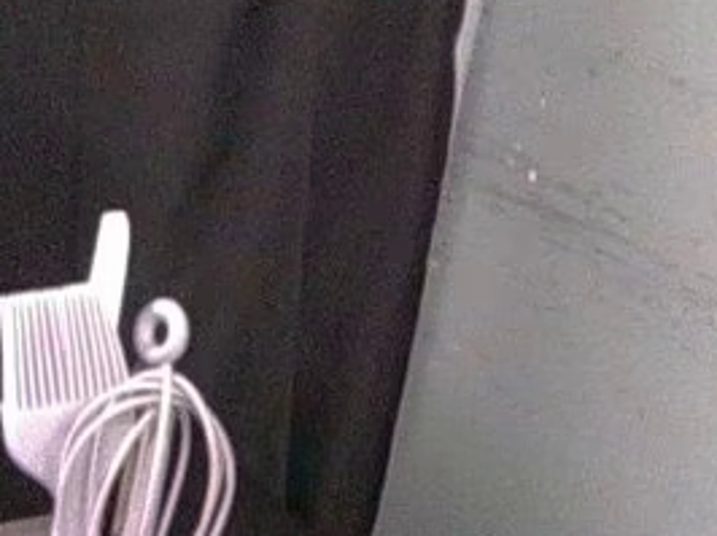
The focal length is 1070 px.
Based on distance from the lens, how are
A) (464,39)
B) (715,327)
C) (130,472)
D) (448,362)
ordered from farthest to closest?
(448,362) → (464,39) → (715,327) → (130,472)

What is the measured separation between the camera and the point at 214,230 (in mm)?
940

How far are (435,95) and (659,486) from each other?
0.371 m

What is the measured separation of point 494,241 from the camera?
3.025 feet

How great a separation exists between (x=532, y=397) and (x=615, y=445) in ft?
0.300

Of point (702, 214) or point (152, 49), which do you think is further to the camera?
point (152, 49)

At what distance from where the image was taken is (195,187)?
3.011ft

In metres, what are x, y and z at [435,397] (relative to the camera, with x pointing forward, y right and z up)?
(0.994, 0.073, -0.121)

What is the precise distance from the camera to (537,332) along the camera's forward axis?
891mm

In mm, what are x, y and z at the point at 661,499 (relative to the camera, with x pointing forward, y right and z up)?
(807, 234, -179)

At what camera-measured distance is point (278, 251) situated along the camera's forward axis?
0.968 meters

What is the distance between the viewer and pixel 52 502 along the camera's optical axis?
2.124ft

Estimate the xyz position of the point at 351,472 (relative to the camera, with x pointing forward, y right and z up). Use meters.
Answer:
(1.014, -0.006, -0.195)

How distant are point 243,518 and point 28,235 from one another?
13.96 inches

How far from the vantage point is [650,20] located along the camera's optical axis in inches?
30.82

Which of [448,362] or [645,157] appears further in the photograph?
[448,362]

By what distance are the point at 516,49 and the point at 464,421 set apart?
1.099ft

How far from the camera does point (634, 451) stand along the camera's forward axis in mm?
824

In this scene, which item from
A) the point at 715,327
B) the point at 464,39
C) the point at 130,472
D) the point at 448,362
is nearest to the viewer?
the point at 130,472

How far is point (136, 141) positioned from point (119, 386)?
633mm

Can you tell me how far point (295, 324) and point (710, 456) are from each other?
39.5cm

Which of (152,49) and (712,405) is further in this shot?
(152,49)

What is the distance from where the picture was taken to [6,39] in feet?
2.667
